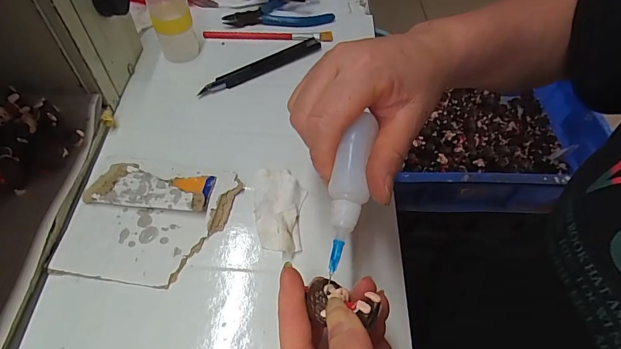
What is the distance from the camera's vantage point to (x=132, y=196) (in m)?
0.286

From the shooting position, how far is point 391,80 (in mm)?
210

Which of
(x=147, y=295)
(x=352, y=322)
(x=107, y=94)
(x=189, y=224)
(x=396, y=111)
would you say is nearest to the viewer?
(x=352, y=322)

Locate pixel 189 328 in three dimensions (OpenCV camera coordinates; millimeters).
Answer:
(-80, 102, 240)

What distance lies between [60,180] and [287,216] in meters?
0.180

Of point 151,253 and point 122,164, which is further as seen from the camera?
point 122,164

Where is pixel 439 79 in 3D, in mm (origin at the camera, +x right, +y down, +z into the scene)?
(80, -59, 235)

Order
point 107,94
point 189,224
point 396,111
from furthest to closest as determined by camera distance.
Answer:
point 107,94
point 189,224
point 396,111

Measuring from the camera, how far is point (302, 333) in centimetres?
18.9

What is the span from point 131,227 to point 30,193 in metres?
0.081

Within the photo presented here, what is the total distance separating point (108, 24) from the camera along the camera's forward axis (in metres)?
0.333

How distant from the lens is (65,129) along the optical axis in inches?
11.76

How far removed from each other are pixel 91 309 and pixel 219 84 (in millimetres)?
228

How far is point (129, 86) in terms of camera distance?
374 millimetres

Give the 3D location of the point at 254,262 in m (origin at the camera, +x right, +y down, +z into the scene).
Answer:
(-0.041, 0.064, 0.268)

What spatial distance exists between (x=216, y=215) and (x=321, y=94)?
132mm

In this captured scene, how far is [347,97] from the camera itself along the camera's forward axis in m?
0.201

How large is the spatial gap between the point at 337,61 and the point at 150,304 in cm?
19.9

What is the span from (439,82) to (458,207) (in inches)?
23.65

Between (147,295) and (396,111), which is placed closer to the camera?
(396,111)

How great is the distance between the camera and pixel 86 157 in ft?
0.993

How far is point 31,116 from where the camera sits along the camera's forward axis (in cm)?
29.4
